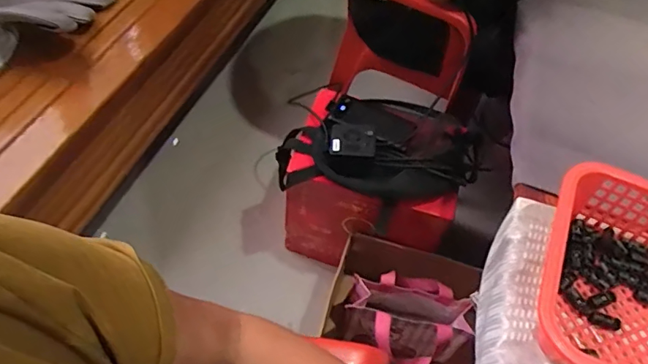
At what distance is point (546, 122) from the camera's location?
0.630 metres

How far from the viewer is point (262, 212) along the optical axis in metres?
1.084

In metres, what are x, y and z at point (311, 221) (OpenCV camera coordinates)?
(-0.024, 0.074, 0.905)

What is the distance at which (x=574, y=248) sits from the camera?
51.4 centimetres

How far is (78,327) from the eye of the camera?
241mm

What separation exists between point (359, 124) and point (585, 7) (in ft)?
1.271

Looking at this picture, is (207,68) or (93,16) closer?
(93,16)

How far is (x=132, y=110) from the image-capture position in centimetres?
86.1

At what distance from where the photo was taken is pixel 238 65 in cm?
127.5

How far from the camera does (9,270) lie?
214mm

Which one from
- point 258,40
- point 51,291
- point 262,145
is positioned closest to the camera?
point 51,291

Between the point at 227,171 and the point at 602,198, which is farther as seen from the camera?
the point at 227,171

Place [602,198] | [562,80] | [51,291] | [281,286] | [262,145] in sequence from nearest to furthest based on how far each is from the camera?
[51,291], [602,198], [562,80], [281,286], [262,145]

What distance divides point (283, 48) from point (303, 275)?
62.7cm

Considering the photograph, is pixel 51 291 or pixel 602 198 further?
pixel 602 198

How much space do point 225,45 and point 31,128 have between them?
0.462m

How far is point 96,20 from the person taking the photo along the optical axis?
879 millimetres

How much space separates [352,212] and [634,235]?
43.9 centimetres

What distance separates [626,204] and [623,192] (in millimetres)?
15

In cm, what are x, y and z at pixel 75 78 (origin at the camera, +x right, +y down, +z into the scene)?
(-45.8, -19.1, 88.5)

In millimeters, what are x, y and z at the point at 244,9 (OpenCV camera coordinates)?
(-189, -410, 1143)

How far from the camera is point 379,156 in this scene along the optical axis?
78.9cm

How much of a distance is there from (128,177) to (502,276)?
2.408 feet
